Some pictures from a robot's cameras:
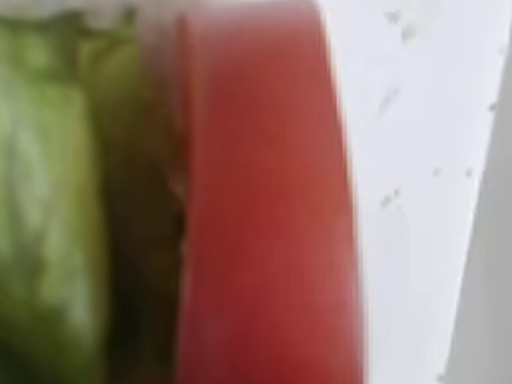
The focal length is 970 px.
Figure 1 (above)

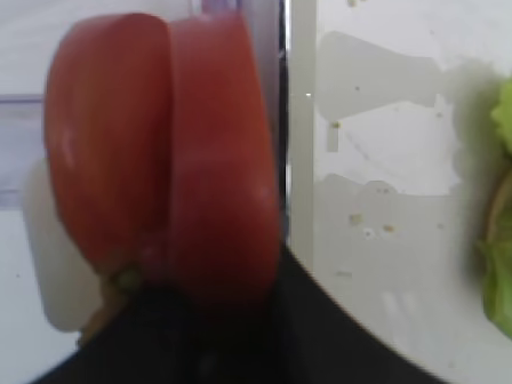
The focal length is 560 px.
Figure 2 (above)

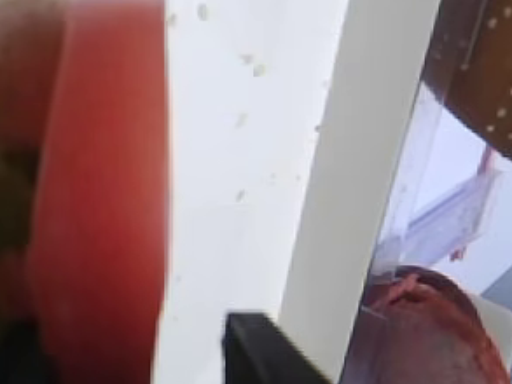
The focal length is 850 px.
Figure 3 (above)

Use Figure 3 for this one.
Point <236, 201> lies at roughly 249 millimeters from the camera.
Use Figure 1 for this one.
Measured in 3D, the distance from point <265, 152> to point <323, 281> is 13 millimeters.
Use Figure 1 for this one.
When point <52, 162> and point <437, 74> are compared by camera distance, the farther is point <437, 74>.
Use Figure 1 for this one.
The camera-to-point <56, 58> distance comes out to 99 millimeters.
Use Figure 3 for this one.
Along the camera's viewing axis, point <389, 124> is 270 millimeters out.
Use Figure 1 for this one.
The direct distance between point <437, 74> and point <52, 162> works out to 136 millimeters.
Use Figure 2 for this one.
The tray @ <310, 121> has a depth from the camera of 155 millimeters.
